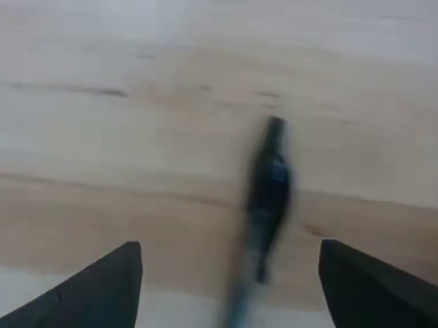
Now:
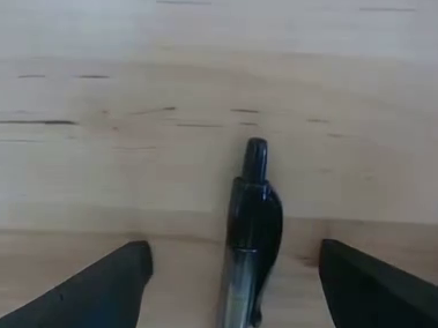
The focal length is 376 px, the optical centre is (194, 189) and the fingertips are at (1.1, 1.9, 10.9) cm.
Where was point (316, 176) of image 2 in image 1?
[326, 154]
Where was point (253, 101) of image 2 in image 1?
[275, 86]
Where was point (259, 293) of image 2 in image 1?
[269, 254]
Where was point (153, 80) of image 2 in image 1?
[192, 64]
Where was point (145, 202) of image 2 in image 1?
[176, 167]
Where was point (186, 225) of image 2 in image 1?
[210, 190]
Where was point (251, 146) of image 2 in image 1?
[270, 126]
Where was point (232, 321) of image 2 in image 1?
[243, 279]
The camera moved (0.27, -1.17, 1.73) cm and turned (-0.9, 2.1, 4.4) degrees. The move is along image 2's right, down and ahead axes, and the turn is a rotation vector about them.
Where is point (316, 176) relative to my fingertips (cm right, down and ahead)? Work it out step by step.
Match in image 1: (326, 154)
Lens distortion: small
With the camera's turn undone = (326, 154) rotated by (0.9, -2.1, -4.4) degrees = (308, 139)
Parallax in y = 139 - 176 = -37 px
Pixels from centre = 139 - 189 = -50 px
Depth = (focal length * move down - pixels from centre * move ahead) / parallax = (376 * (-1.17) - (-50) * 1.73) / (-37) = (-439.92 - (-86.5)) / (-37) = -353.42 / (-37) = 9.6 cm
Right of the camera = (x - centre x) * depth / focal length = (316 - 194) * 9.6 / 376 = 3.1 cm
Down from the camera = (y - centre y) * depth / focal length = (176 - 189) * 9.6 / 376 = -0.3 cm
From the fingertips = (right, down, depth) - fingertips = (3.1, -0.3, 9.6) - (1.1, 1.9, 10.9) = (2.0, -2.2, -1.3) cm
Is that point where the fingertips would close? no
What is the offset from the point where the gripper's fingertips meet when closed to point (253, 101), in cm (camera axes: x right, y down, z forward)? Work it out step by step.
Match in image 1: (275, 86)
Lens distortion: small
With the camera's turn undone = (275, 86) rotated by (0.9, -2.1, -4.4) degrees = (253, 75)
Parallax in y = 75 - 101 = -26 px
Pixels from centre = 75 - 189 = -114 px
Depth = (focal length * move down - pixels from centre * move ahead) / parallax = (376 * (-1.17) - (-114) * 1.73) / (-26) = (-439.92 - (-197.22)) / (-26) = -242.7 / (-26) = 9.3 cm
Right of the camera = (x - centre x) * depth / focal length = (253 - 194) * 9.3 / 376 = 1.5 cm
Down from the camera = (y - centre y) * depth / focal length = (101 - 189) * 9.3 / 376 = -2.2 cm
From the fingertips = (right, down, depth) - fingertips = (1.5, -2.2, 9.3) - (1.1, 1.9, 10.9) = (0.4, -4.1, -1.6) cm
Is that point where the fingertips would close? no
